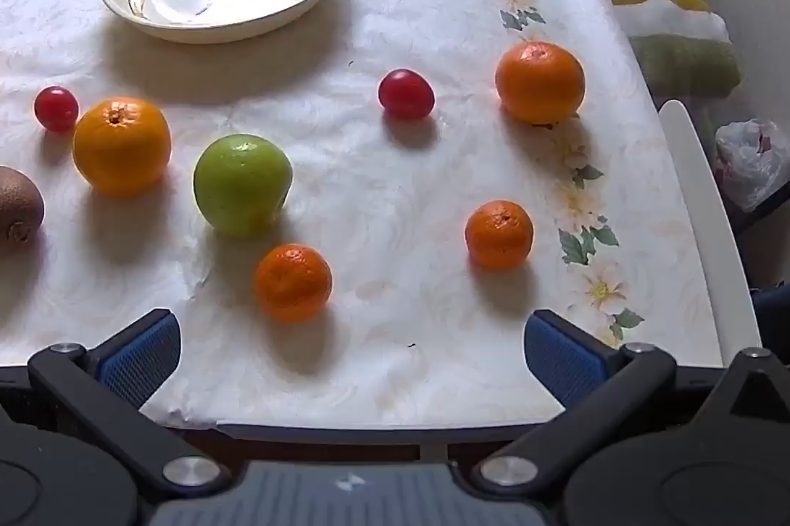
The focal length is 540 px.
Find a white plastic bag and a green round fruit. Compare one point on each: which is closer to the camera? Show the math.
White plastic bag: at (753, 151), depth ≈ 65.8 cm
Green round fruit: at (241, 177), depth ≈ 25.2 cm
Depths: 25.2 < 65.8
Closer to the camera: green round fruit
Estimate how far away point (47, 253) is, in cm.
27.2
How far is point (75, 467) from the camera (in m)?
0.05
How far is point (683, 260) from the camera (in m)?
0.27
